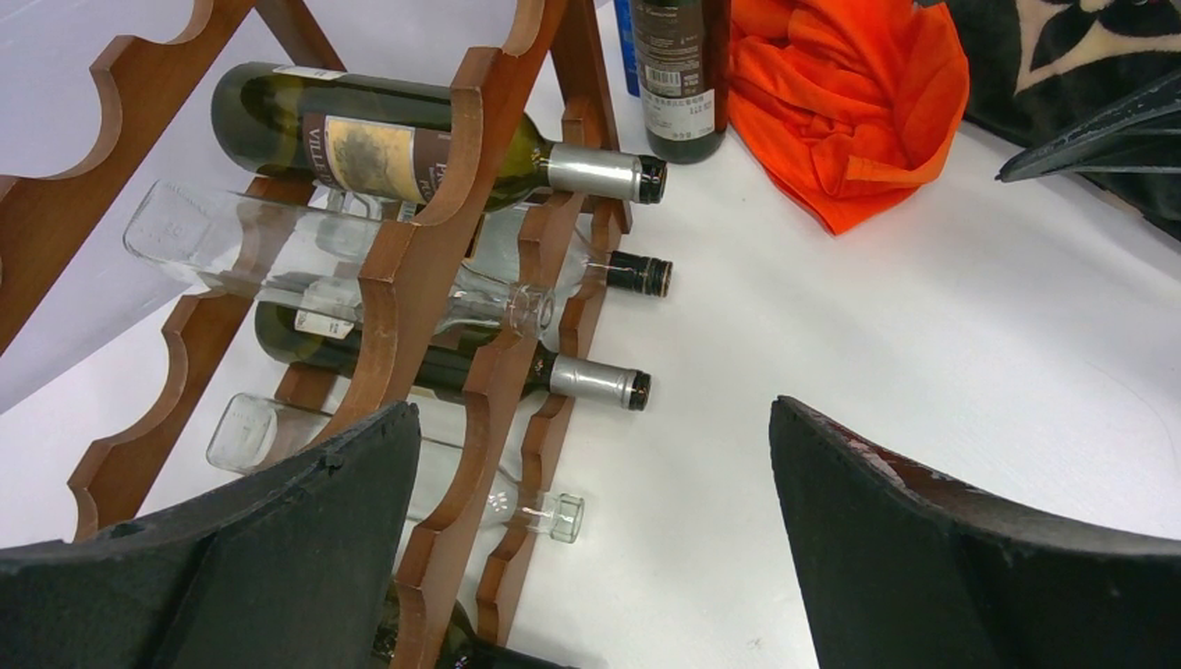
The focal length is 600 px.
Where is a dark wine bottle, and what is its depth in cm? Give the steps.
Pixel: (691, 63)
Edges: (639, 81), (726, 81)
Size in the image = 726 - 639 = 87 px
Physical size ≈ 6.9 cm
Depth = focal length * physical size / size in the image = 600 * 6.9 / 87 = 47.6 cm
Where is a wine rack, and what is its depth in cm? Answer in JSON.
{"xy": [145, 73], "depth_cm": 31.5}
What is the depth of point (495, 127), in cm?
27.0
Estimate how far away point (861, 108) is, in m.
0.488
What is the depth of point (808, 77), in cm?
50.8
